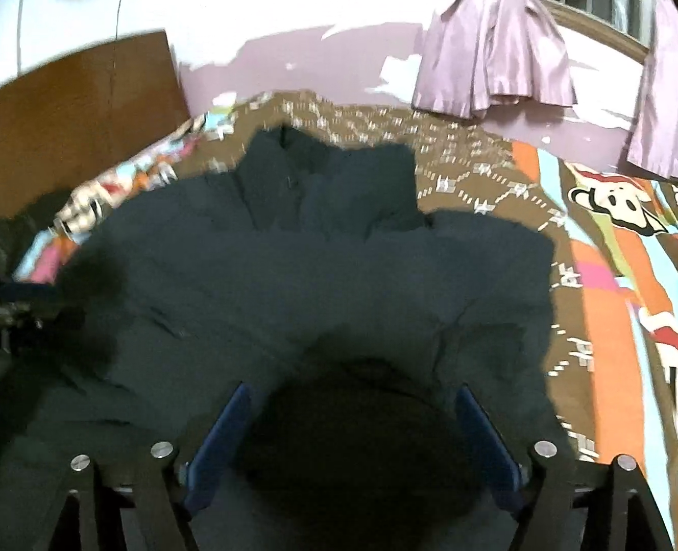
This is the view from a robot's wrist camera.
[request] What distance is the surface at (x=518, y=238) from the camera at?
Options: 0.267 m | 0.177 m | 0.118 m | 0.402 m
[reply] 0.267 m
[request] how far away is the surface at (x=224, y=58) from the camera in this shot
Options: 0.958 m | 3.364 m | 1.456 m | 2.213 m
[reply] 0.958 m
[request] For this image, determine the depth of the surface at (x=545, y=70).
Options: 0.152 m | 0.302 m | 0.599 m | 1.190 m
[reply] 0.599 m
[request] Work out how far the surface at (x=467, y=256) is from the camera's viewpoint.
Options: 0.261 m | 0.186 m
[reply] 0.261 m
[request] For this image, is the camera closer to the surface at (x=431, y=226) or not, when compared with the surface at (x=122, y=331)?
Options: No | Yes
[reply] No
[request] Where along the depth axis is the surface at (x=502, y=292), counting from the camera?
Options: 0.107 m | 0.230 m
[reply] 0.230 m
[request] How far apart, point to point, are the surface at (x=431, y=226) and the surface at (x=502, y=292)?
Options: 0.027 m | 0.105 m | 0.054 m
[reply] 0.105 m
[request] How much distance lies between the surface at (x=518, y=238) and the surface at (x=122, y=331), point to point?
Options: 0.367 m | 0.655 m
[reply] 0.367 m
